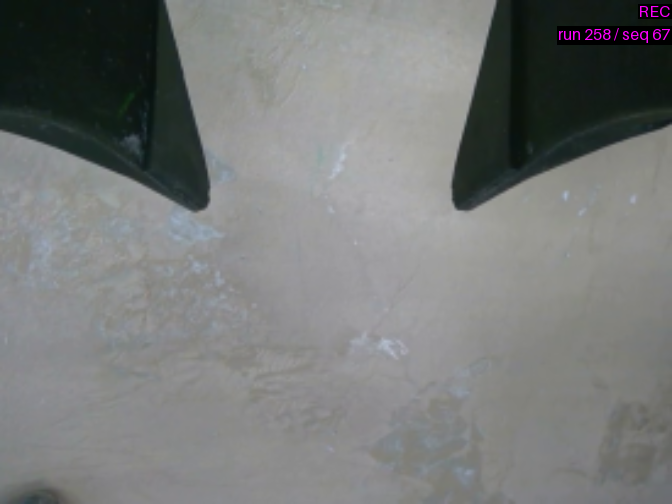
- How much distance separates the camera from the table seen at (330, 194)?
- 268 mm.
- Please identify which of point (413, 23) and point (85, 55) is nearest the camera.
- Closer: point (85, 55)
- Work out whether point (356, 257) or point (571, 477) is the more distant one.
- Point (571, 477).
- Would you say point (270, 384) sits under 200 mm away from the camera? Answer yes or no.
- No.
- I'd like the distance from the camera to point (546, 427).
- Roughly 345 mm.
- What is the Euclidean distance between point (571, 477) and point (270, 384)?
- Roughly 291 mm in a straight line.
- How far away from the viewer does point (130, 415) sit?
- That's 250 mm.
